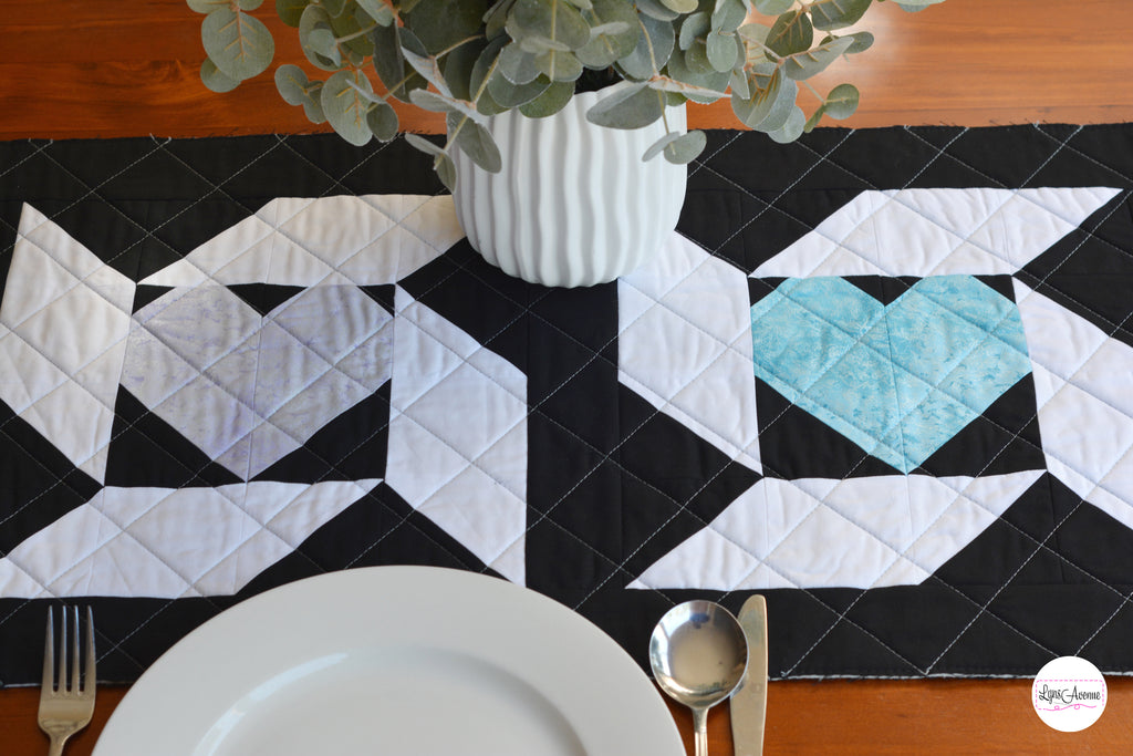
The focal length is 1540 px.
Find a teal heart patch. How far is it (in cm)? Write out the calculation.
Location: (890, 360)
Edge pixels: (754, 350), (1030, 369)
Size in pixels = sqrt((1030 - 754)^2 + (369 - 350)^2) = 277 px
True size ≈ 14.7 cm
Depth = focal length * true size / size in pixels = 1540 * 14.7 / 277 = 81.7 cm
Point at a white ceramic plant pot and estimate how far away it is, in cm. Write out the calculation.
Location: (571, 197)
Edge pixels: (458, 210), (685, 182)
Size in pixels = sqrt((685 - 458)^2 + (210 - 182)^2) = 229 px
True size ≈ 11.6 cm
Depth = focal length * true size / size in pixels = 1540 * 11.6 / 229 = 78.0 cm
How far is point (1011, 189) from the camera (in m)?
0.885
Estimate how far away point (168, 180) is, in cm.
89.3
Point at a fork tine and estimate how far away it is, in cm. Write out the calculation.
Location: (49, 653)
Edge pixels: (47, 690), (50, 608)
Size in pixels = sqrt((50 - 47)^2 + (690 - 608)^2) = 82 px
True size ≈ 3.7 cm
Depth = focal length * true size / size in pixels = 1540 * 3.7 / 82 = 69.5 cm
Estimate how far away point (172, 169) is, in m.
0.898
